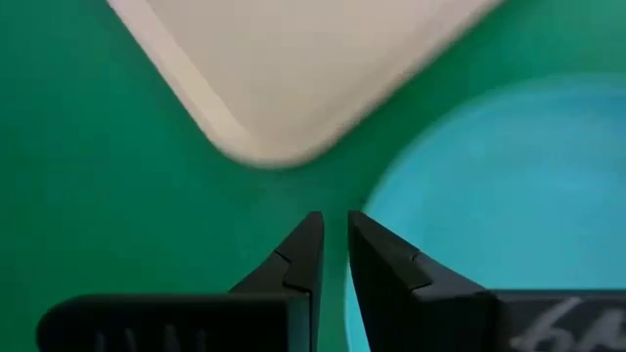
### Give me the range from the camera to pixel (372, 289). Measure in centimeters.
7.9

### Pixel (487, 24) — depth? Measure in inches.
8.7

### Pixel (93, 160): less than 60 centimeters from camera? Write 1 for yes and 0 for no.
1

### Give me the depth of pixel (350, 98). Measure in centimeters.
22.8

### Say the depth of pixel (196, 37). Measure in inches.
10.8

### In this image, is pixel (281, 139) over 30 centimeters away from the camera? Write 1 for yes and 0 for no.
0

